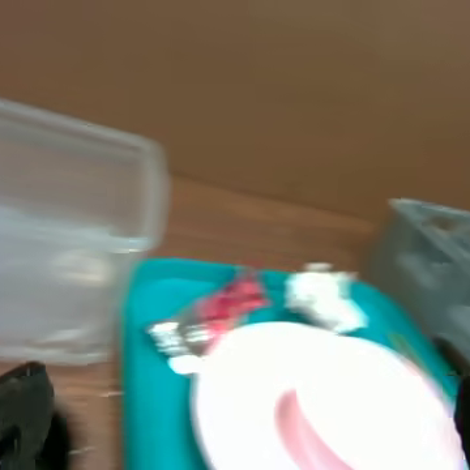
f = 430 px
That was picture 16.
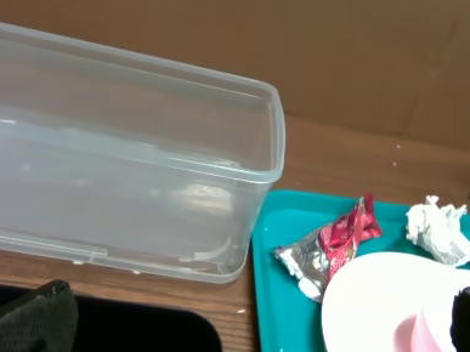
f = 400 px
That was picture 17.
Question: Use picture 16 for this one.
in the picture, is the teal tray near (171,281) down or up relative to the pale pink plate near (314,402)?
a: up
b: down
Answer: a

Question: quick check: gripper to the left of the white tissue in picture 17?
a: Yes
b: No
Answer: a

